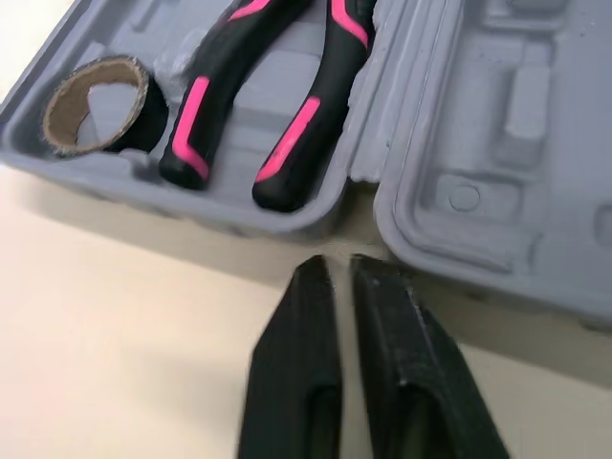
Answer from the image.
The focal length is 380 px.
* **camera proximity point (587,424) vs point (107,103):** Point (587,424).
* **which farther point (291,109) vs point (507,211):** Point (291,109).
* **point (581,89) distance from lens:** 10.1 centimetres.
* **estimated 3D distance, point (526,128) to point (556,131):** 0.8 centimetres.
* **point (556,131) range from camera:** 9.9 centimetres.
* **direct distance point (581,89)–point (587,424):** 8.4 centimetres.
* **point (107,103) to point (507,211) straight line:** 13.0 centimetres.
